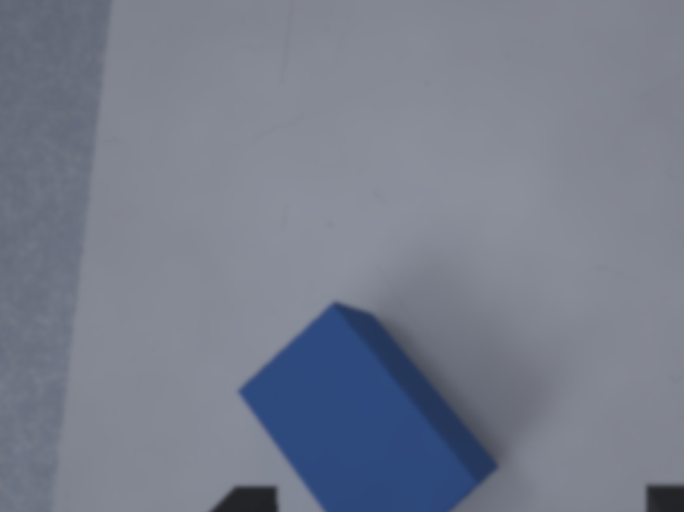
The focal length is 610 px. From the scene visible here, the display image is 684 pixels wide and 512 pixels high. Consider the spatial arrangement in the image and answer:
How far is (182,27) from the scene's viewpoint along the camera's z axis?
322mm

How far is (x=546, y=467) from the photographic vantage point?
21.1 cm

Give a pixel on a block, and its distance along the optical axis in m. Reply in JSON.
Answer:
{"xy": [365, 434], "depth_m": 0.202}

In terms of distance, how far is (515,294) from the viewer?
22.9cm

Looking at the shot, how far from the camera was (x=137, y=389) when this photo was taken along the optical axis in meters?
0.289

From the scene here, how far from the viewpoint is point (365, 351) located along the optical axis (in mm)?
208

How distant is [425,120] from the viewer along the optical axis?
260 mm
